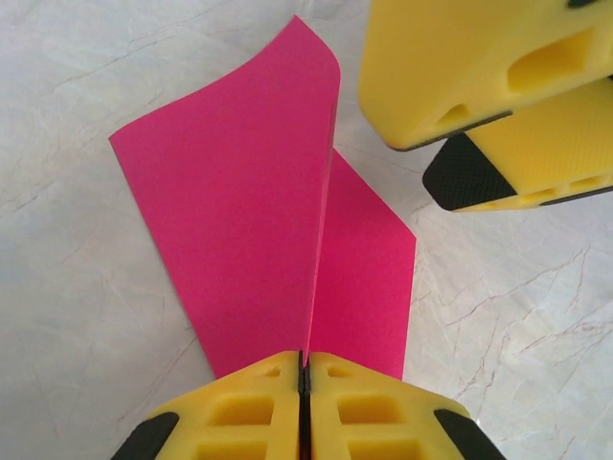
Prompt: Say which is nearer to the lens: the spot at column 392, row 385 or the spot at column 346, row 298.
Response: spot at column 392, row 385

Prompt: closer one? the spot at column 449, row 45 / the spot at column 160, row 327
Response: spot at column 449, row 45

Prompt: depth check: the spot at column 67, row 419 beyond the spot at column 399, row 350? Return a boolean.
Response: False

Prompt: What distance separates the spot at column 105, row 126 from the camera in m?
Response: 0.161

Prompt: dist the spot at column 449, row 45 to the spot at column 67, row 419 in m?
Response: 0.133

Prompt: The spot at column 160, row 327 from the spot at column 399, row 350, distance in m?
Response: 0.087

